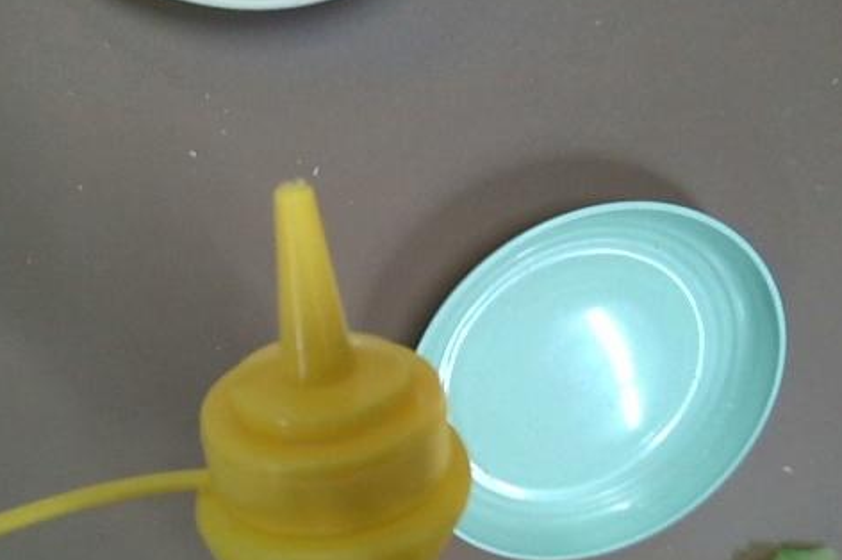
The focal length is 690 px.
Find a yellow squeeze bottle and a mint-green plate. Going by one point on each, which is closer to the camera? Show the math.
Yellow squeeze bottle: at (329, 510), depth ≈ 8.9 cm
Mint-green plate: at (610, 352), depth ≈ 34.8 cm
Comparison: 8.9 < 34.8
Closer to the camera: yellow squeeze bottle
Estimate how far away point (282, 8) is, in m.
0.234
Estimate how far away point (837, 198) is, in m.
0.340
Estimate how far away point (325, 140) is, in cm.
28.1
